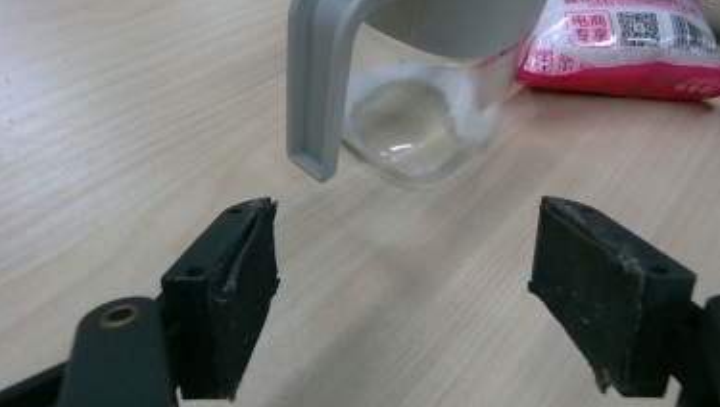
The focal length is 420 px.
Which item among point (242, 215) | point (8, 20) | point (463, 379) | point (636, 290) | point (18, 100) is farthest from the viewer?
point (8, 20)

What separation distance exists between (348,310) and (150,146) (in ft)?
0.39

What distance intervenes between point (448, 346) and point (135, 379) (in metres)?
0.11

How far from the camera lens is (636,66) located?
0.23 meters

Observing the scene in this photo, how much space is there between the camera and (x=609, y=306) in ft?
0.24

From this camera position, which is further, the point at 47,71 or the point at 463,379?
the point at 47,71

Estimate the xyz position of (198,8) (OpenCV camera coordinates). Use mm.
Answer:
(-105, -128, 272)

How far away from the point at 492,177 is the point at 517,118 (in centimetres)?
5.3

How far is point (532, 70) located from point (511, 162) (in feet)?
0.21

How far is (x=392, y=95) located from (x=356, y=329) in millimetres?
136

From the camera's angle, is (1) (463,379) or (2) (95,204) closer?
(1) (463,379)

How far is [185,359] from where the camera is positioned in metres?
0.07

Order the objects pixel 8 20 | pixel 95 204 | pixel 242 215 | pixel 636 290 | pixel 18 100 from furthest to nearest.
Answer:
pixel 8 20 > pixel 18 100 > pixel 95 204 > pixel 242 215 > pixel 636 290

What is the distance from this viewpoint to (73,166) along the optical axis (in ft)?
0.60

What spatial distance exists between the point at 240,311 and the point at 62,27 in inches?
10.18

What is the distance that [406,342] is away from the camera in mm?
146

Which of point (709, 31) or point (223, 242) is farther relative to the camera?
point (709, 31)

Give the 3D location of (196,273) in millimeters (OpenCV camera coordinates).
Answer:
(-27, 12, 70)

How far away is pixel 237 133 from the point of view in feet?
0.67

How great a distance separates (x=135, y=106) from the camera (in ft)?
0.69

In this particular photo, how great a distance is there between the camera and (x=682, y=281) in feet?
0.21

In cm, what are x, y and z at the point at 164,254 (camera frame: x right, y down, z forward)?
(-7.4, 1.9, 16.0)

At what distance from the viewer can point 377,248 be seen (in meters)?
0.17
